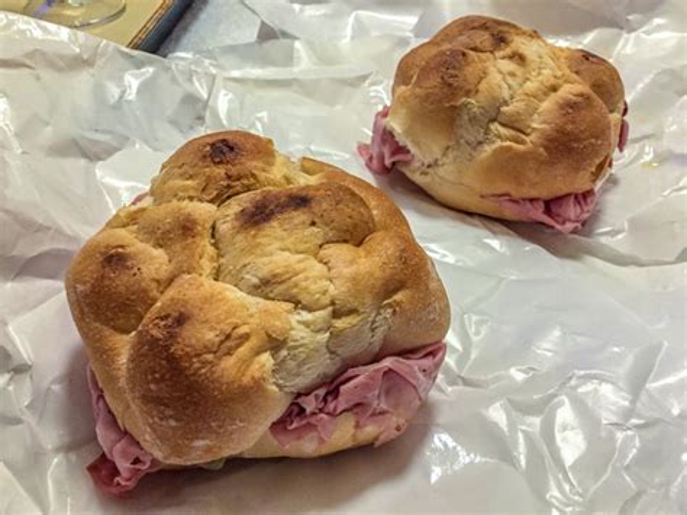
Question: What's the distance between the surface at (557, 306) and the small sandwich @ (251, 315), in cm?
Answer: Looks like 11.6 cm.

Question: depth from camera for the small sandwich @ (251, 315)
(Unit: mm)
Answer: Approximately 379 mm.

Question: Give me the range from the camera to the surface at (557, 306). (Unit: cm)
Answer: 44.9 cm from the camera.

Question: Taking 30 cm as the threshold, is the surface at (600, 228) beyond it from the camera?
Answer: Yes

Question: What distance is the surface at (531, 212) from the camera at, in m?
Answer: I'd say 0.482 m.

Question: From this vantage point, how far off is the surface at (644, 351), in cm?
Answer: Maybe 43.1 cm.

